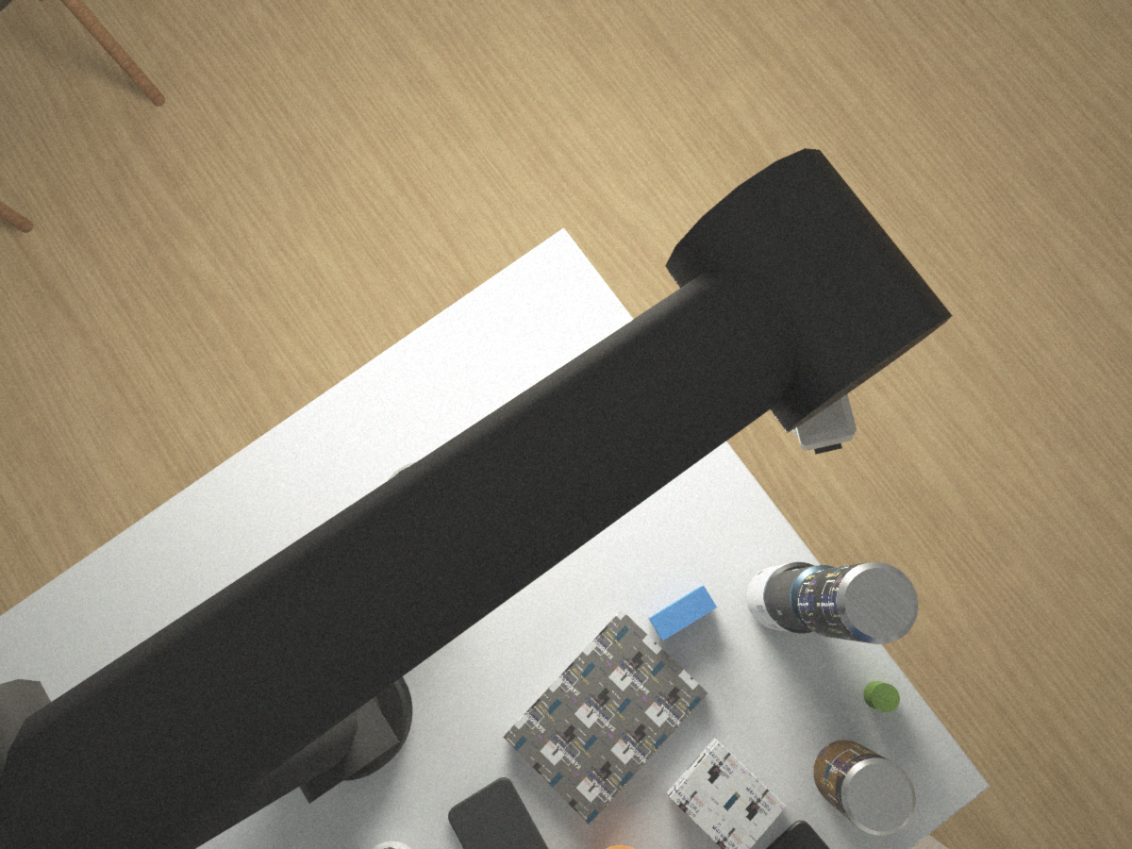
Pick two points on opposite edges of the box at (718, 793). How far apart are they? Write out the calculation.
Physical size ≈ 9.4 cm
Endpoints: (690, 766), (761, 834)
Size in pixels = √((761 - 690)² + (834 - 766)²) = 98 px
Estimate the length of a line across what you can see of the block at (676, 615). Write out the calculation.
Physical size ≈ 6.6 cm
Endpoints: (655, 629), (709, 596)
Size in pixels = √((709 - 655)² + (629 - 596)²) = 63 px
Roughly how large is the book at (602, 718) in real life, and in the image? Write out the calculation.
Physical size ≈ 17.8 cm
Endpoints: (545, 781), (665, 651)
Size in pixels = √((665 - 545)² + (781 - 651)²) = 177 px
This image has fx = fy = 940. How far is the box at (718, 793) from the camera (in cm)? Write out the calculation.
Depth = focal length × physical size / size in pixels = 940 × 9.4 / 98 = 90.2 cm
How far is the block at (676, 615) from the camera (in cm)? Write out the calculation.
Depth = focal length × physical size / size in pixels = 940 × 6.6 / 63 = 98.5 cm
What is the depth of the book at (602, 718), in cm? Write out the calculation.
Depth = focal length × physical size / size in pixels = 940 × 17.8 / 177 = 94.5 cm
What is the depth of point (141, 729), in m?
0.35
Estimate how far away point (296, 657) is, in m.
0.36
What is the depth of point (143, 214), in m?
1.94
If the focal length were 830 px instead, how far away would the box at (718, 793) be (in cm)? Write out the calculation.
Depth = focal length × physical size / size in pixels = 830 × 9.4 / 98 = 79.6 cm
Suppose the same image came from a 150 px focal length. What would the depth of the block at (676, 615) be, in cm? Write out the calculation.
Depth = focal length × physical size / size in pixels = 150 × 6.6 / 63 = 15.7 cm
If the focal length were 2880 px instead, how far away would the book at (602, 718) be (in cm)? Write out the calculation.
Depth = focal length × physical size / size in pixels = 2880 × 17.8 / 177 = 289.6 cm
